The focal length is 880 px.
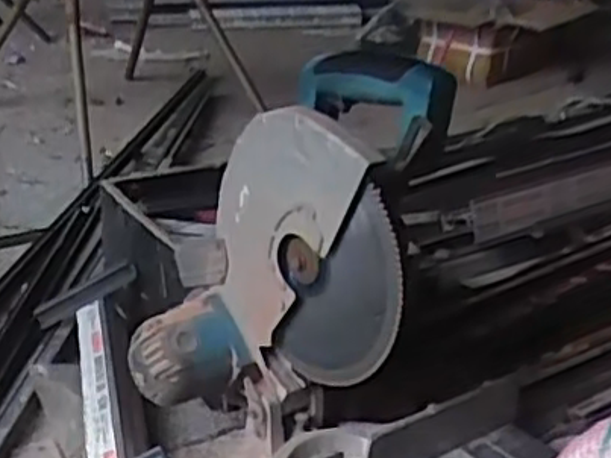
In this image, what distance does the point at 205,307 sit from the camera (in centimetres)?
96.1

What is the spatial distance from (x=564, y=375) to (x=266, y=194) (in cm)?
58.5

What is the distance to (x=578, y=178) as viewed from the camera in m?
1.632

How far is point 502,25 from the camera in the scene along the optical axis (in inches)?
105.51

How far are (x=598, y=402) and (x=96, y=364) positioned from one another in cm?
64.5

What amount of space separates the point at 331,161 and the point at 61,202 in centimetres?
105.3

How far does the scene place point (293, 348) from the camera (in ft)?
2.976

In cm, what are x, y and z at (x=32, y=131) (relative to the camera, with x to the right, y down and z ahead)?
(-69.1, -25.0, 219.6)

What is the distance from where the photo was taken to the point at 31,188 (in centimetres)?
187.3

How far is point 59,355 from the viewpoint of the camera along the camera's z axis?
122.1 centimetres

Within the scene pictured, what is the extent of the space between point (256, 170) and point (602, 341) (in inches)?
27.22

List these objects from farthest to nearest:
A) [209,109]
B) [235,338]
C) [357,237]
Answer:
[209,109] → [235,338] → [357,237]

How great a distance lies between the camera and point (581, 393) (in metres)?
1.201

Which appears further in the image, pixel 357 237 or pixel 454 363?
pixel 454 363

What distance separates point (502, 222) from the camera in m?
1.497

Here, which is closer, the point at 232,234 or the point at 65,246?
the point at 232,234

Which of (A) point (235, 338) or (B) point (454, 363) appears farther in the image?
(B) point (454, 363)

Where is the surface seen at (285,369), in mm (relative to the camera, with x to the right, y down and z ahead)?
(-22, 150, 943)

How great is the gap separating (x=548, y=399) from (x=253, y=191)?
539mm

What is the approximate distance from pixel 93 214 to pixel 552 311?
0.818m

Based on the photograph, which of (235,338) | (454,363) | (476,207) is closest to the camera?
(235,338)

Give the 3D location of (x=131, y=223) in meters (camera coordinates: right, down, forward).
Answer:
(-0.253, -0.008, 1.265)

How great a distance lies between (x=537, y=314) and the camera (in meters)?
1.273
